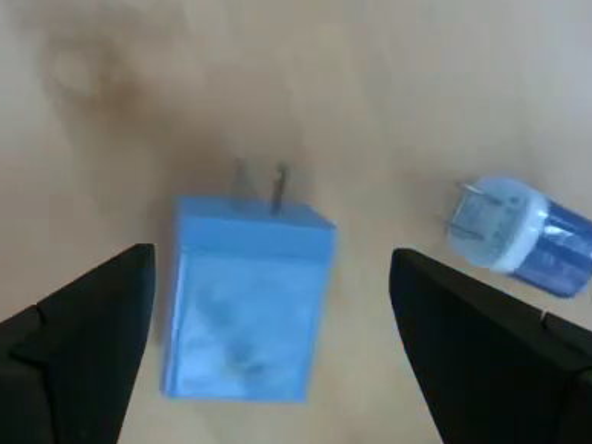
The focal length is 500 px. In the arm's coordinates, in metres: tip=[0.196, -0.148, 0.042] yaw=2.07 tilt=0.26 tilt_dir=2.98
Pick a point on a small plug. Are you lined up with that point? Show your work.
Small plug: pixel (526, 231)
Where the gripper would land: (248, 240)
Error right in the image ≈ 0.089 m
Error up in the image ≈ -0.003 m
Image right, in the arm's axes = (cos(yaw), sin(yaw)) = (cos(2.07), sin(2.07)) = (-0.479, 0.878)
Image up, in the arm's axes = (-sin(yaw), cos(yaw)) = (-0.878, -0.479)
Move = error right * image right + error up * image up = 0.089 * (-0.479, 0.878) + (-0.003) * (-0.878, -0.479) = (-0.040, 0.080) m
Target = tip + move = (0.196, -0.148) + (-0.040, 0.080) = (0.156, -0.068) m
Distance to move = sqrt((-0.040)^2 + 0.080^2) = 0.089 m
Lined up (within 0.02 m)? 0.089 >= 0.02, so no
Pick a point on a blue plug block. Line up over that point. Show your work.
Blue plug block: pixel (245, 300)
Where the gripper would land: (248, 240)
Error right in the image ≈ -0.001 m
Error up in the image ≈ -0.017 m
Image right, in the arm's axes = (cos(yaw), sin(yaw)) = (cos(2.07), sin(2.07)) = (-0.479, 0.878)
Image up, in the arm's axes = (-sin(yaw), cos(yaw)) = (-0.878, -0.479)
Move = error right * image right + error up * image up = -0.001 * (-0.479, 0.878) + (-0.017) * (-0.878, -0.479) = (0.015, 0.007) m
Target = tip + move = (0.196, -0.148) + (0.015, 0.007) = (0.211, -0.141) m
Distance to move = sqrt(0.015^2 + 0.007^2) = 0.017 m
Lined up before moving (within 0.02 m)? 0.017 < 0.02, so yes
